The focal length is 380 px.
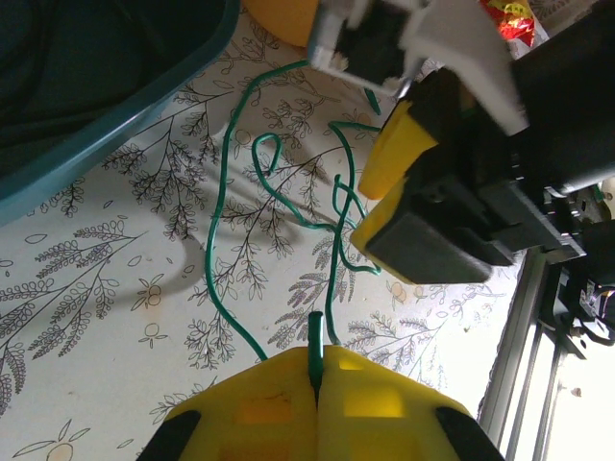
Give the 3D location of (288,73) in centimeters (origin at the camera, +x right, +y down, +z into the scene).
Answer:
(-1.4, -9.8, 23.1)

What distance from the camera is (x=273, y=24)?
215 mm

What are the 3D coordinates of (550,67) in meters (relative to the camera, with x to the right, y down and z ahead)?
(0.080, -0.055, 0.124)

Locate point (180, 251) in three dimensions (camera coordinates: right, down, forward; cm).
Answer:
(-6.1, 0.9, 17.3)

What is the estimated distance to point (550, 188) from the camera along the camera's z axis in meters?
0.136

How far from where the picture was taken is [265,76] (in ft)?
0.718

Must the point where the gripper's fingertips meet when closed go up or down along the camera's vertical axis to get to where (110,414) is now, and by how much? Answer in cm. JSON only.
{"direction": "down", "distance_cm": 3.7}

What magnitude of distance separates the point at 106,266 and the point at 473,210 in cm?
14.8

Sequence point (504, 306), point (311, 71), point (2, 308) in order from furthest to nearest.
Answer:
point (504, 306) > point (311, 71) > point (2, 308)

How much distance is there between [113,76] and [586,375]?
0.433m

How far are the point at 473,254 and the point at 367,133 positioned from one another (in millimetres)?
129

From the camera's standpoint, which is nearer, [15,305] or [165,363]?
[15,305]

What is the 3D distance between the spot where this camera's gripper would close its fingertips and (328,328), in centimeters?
11.4

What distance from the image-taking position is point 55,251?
0.483 ft

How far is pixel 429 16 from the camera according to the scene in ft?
0.358

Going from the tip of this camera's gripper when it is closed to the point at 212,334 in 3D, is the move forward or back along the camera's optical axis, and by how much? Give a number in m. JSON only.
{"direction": "forward", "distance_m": 0.079}

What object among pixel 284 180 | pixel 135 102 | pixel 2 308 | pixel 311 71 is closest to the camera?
pixel 135 102

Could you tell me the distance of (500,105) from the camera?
0.414 ft

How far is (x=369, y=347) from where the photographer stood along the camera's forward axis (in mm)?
218

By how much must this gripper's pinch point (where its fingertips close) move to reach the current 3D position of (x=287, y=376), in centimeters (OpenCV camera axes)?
(-0.7, -0.5, -1.7)

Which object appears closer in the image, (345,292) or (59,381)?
(59,381)

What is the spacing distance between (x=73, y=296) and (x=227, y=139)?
0.102 meters

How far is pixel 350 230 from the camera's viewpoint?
229 millimetres

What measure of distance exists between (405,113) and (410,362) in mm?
149

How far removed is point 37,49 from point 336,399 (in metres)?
0.185

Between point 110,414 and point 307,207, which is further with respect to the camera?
point 307,207

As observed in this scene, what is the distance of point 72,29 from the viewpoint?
16.6 cm
